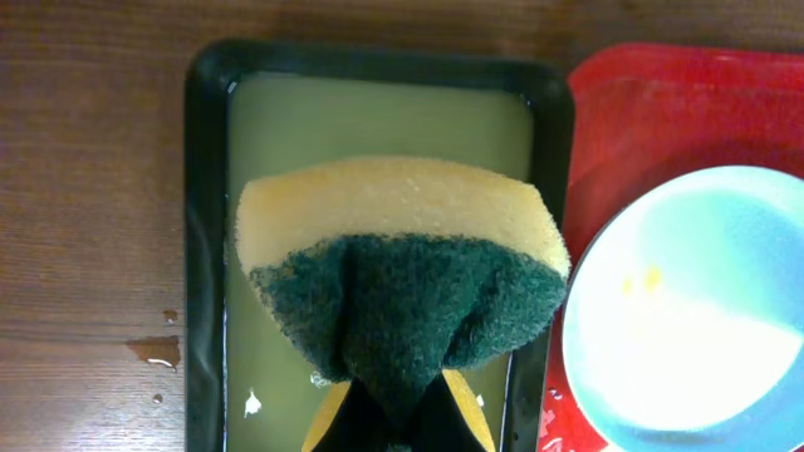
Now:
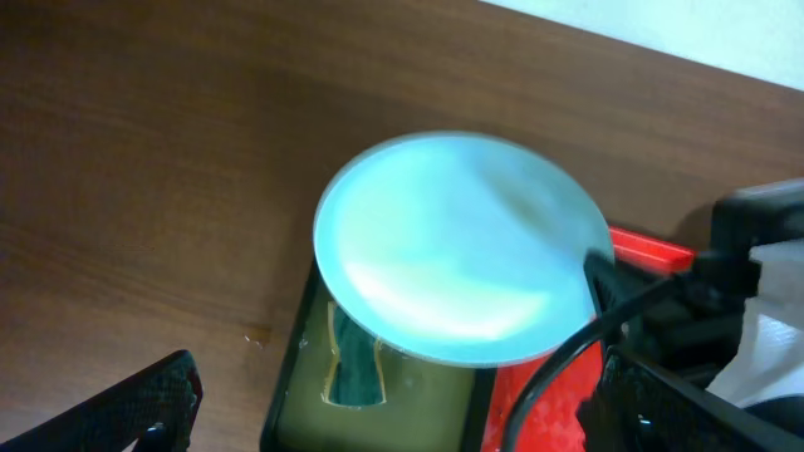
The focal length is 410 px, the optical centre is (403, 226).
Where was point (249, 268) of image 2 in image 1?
[113, 256]
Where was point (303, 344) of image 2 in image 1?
[232, 355]
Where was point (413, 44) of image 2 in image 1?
out of view
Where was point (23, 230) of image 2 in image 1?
out of view
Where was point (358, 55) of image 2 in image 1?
out of view
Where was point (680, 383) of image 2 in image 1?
on the gripper
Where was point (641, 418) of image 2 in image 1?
on the gripper
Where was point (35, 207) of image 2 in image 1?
out of view
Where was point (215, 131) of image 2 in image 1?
out of view
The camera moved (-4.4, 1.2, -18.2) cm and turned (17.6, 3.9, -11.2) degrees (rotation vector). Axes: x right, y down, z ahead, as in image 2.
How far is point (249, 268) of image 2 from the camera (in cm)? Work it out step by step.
Same point in image 1: (113, 256)
Lens distortion: small
Corrected for the turn = (113, 256) rotated by (-17.6, -3.9, 11.2) degrees = (39, 326)
Shift in x = 39 - 249 = -210 px
Pixels from centre = 39 - 403 = -364 px
Depth = (focal length × move right - pixels from centre × move ahead) / shift = (410 × (-4.4) - (-364) × (-18.2)) / (-210) = (-1804 - 6624.8) / (-210) = -8428.8 / (-210) = 40.1 cm
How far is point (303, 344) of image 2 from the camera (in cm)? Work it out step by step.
Same point in image 1: (232, 355)
Lens distortion: small
Corrected for the turn = (232, 355) rotated by (-17.6, -3.9, 11.2) degrees = (129, 472)
Shift in x = 129 - 303 = -174 px
Pixels from centre = 129 - 403 = -274 px
Depth = (focal length × move right - pixels from centre × move ahead) / shift = (410 × (-4.4) - (-274) × (-18.2)) / (-174) = (-1804 - 4986.8) / (-174) = -6790.8 / (-174) = 39.0 cm
